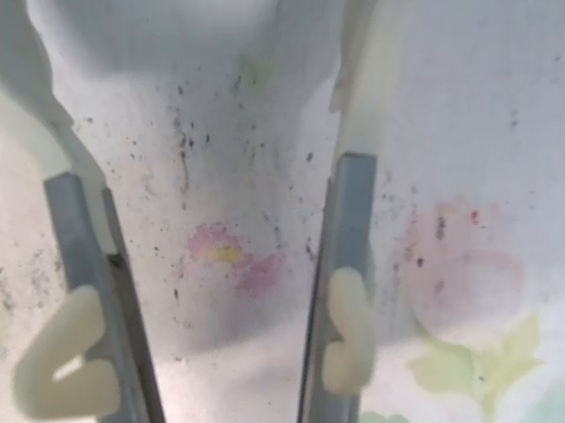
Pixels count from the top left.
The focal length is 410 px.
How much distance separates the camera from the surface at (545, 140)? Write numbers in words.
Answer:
Twelve centimetres
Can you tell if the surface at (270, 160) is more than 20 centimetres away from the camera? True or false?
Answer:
False
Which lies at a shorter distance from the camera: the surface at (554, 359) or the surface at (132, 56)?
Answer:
The surface at (132, 56)
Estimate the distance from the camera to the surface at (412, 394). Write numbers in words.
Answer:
Thirteen centimetres
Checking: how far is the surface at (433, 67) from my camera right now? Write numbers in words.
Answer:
Twelve centimetres
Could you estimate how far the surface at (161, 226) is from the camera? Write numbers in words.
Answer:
Eleven centimetres
